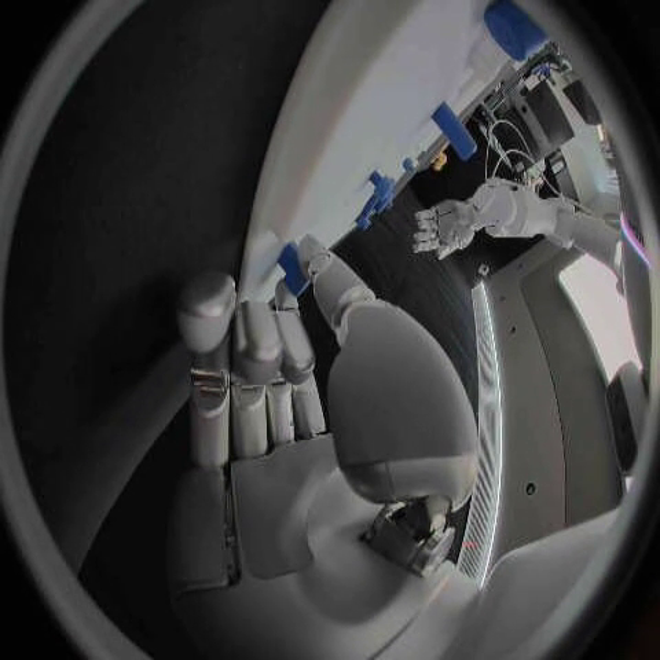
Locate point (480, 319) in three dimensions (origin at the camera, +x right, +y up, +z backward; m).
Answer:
(2.094, 0.117, -1.981)

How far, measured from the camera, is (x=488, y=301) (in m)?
1.99

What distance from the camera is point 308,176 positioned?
5.1 cm

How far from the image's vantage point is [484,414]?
1.42m

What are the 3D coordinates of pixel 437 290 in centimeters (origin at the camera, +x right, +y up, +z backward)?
(104.7, 29.5, -152.1)

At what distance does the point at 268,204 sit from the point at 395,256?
1399 millimetres

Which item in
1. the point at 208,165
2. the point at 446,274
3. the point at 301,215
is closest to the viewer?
the point at 208,165

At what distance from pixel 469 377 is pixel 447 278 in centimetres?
87.1

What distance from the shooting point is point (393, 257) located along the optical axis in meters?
1.27

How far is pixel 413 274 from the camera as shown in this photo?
53.17 inches

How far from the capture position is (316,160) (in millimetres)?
46

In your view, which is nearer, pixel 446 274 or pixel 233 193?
pixel 233 193

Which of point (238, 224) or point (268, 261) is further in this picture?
point (268, 261)

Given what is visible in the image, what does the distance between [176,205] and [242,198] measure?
0.089ft

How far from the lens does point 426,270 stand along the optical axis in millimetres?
1508

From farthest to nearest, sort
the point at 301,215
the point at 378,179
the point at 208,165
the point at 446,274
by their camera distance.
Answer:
the point at 446,274, the point at 378,179, the point at 301,215, the point at 208,165

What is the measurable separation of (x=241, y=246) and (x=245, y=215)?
1.8 centimetres

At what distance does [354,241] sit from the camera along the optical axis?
1088 millimetres

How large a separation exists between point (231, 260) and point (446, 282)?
2118mm

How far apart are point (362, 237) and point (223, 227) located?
1.21 m

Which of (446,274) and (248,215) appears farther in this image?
(446,274)

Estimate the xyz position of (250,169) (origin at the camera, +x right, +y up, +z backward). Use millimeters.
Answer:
(-25, 43, -51)

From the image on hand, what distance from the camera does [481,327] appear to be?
1919 mm
